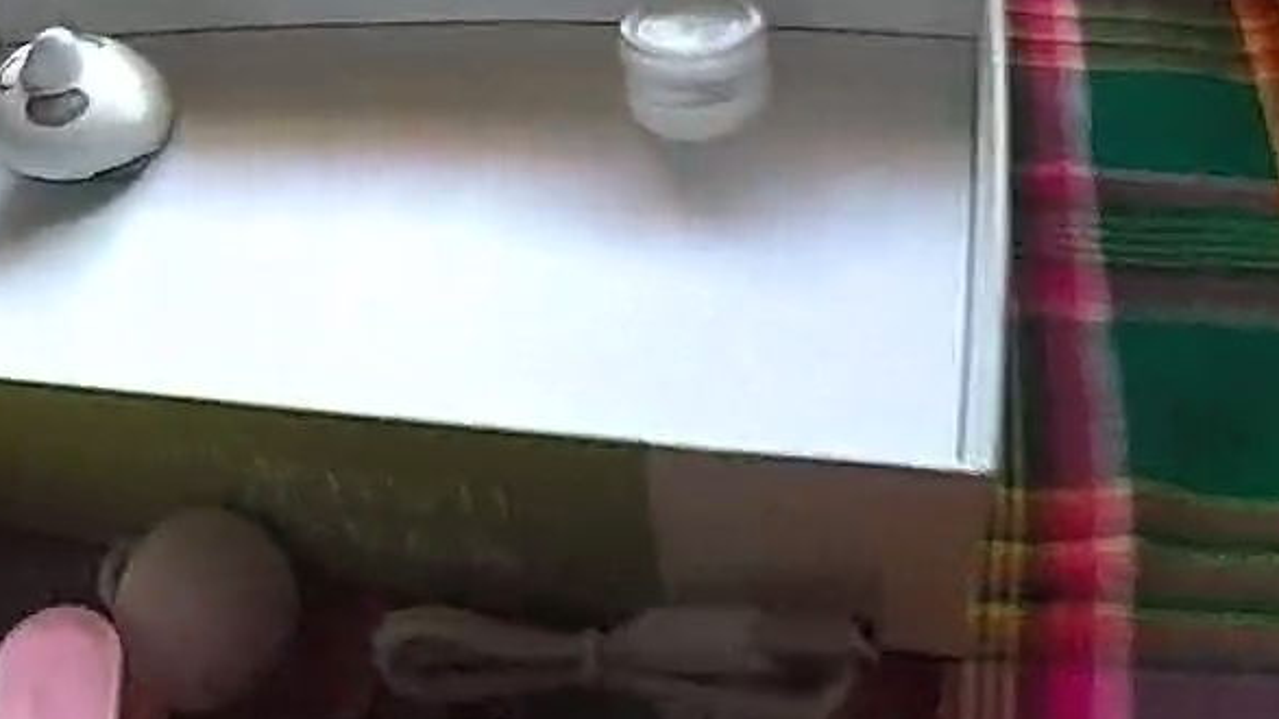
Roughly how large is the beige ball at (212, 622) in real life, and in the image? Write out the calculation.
Actual size ≈ 2.4 cm
Edge pixels: (174, 515), (240, 697)
Apparent size = √((240 − 174)² + (697 − 515)²) = 194 px
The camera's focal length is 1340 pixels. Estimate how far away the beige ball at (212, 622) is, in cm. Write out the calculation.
Depth = focal length × actual size ÷ apparent size = 1340 × 2.4 ÷ 194 = 16.6 cm
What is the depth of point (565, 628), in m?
0.17
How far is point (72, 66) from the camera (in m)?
0.25
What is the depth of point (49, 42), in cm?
24.6
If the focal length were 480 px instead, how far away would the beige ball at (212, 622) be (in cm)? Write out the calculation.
Depth = focal length × actual size ÷ apparent size = 480 × 2.4 ÷ 194 = 5.9 cm
